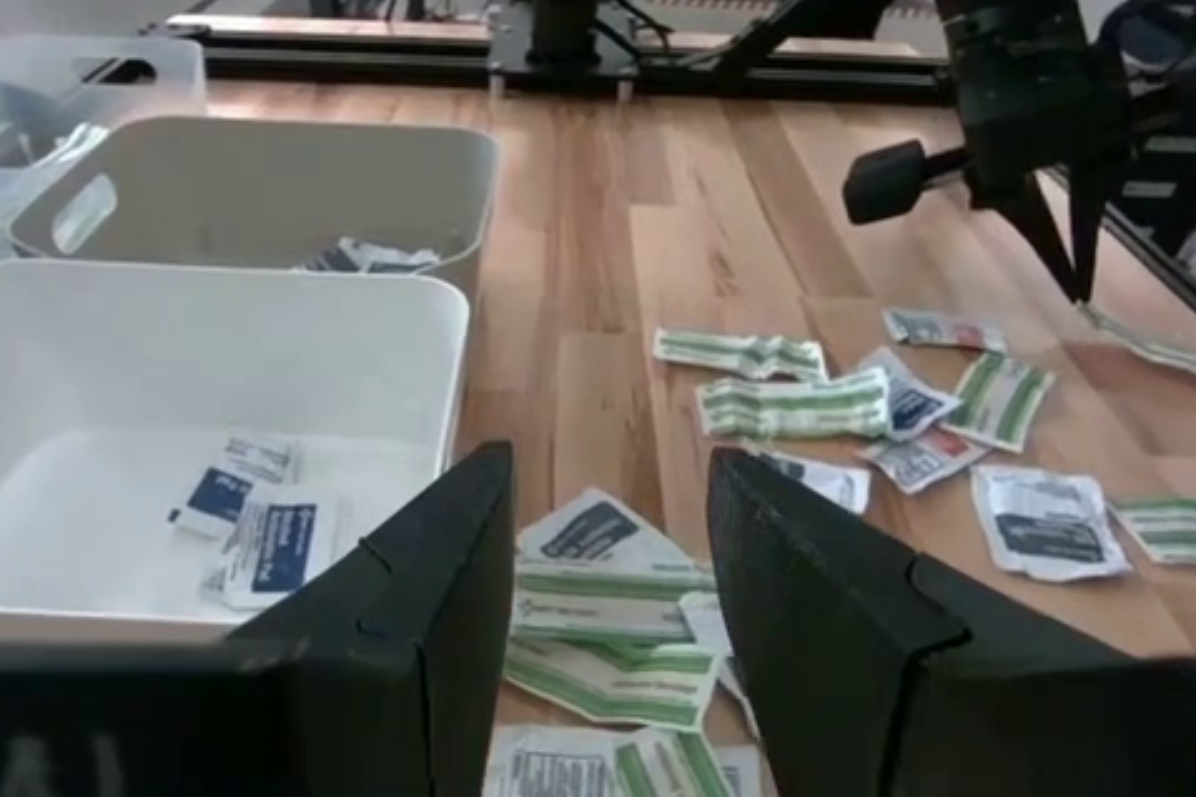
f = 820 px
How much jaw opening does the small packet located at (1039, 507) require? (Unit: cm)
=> 5.0 cm
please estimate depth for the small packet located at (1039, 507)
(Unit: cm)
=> 32.5 cm
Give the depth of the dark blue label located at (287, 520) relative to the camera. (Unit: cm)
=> 29.9 cm
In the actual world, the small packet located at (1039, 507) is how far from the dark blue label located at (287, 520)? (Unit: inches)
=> 11.6 in
